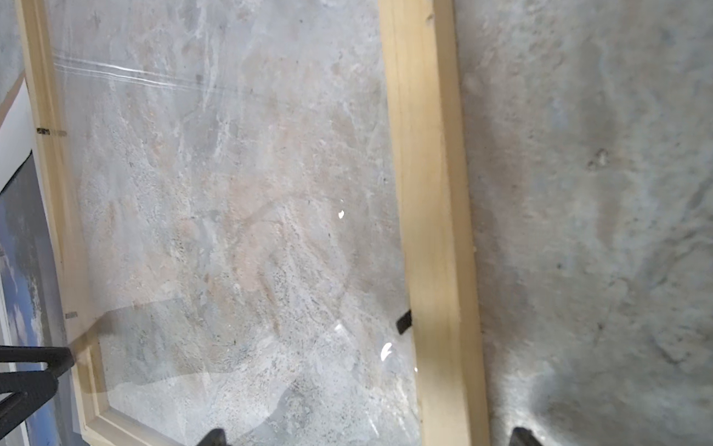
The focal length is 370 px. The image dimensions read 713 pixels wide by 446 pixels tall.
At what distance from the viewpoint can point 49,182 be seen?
31.1cm

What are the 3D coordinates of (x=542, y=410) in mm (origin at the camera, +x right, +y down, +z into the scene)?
(53, 50, 100)

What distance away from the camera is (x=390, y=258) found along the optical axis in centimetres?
12.8

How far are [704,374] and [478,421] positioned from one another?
0.054 m

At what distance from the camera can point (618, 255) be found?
0.286 feet

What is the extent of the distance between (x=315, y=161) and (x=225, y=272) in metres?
0.081

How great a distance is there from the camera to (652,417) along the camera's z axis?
85 mm

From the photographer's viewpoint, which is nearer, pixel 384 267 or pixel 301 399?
pixel 384 267

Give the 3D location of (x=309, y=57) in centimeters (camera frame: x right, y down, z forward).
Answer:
(-1.8, -5.8, 14.3)

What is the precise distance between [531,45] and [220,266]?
16.3 centimetres

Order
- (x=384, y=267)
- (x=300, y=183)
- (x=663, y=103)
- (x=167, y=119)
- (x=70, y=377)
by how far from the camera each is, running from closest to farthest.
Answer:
(x=663, y=103) → (x=384, y=267) → (x=300, y=183) → (x=167, y=119) → (x=70, y=377)

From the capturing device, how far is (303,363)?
15.9cm

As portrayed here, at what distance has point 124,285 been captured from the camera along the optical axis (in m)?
0.265

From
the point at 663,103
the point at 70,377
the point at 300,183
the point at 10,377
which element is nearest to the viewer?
the point at 663,103

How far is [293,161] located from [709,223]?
130mm

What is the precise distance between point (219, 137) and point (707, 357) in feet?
0.625

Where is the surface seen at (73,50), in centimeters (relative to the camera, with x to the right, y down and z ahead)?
(-20.4, -11.6, 27.9)

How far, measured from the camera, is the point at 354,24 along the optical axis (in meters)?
0.130

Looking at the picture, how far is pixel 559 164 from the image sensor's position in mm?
94

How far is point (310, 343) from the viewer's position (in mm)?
155

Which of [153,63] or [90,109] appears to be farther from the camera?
[90,109]

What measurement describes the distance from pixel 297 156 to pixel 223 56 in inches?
2.52

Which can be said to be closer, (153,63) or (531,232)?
(531,232)
